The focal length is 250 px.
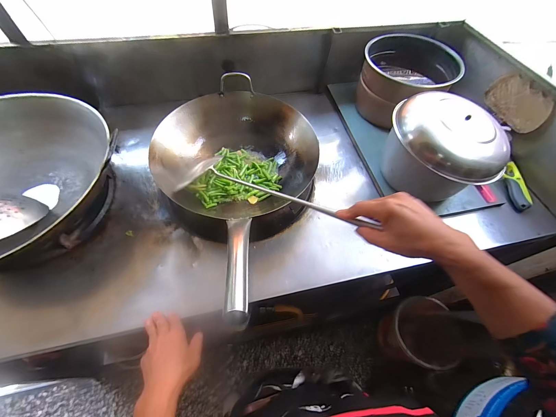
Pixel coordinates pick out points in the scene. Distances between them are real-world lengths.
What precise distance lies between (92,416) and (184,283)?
2.955 feet

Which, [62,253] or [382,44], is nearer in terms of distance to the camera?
[62,253]

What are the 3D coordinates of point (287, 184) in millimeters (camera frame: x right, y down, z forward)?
(21, -54, 565)

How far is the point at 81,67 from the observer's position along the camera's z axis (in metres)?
0.449

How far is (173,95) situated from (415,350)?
4.311ft

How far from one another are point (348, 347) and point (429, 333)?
32.8 centimetres

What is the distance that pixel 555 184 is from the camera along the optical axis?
1.695ft

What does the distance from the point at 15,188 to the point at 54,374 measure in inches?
30.43

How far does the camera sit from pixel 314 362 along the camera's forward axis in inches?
41.16

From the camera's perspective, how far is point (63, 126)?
54.5cm

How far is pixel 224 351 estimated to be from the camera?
3.412ft

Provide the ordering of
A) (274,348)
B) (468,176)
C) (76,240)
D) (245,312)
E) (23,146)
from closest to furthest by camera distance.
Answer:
1. (245,312)
2. (468,176)
3. (76,240)
4. (23,146)
5. (274,348)

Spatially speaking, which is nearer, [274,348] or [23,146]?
[23,146]

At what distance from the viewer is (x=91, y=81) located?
45.8cm

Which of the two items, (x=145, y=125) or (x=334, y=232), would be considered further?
(x=145, y=125)

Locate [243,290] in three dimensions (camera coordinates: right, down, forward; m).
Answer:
(-0.045, 0.107, 0.326)

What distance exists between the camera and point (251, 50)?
0.652 metres

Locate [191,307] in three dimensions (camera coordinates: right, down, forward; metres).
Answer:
(-0.168, 0.192, 0.482)

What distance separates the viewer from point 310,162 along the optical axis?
542 millimetres

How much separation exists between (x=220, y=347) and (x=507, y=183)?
1.105 metres

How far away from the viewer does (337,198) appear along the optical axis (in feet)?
1.985

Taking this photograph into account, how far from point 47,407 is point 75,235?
888 mm

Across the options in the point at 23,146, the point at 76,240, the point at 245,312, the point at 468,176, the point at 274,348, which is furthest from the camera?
the point at 274,348
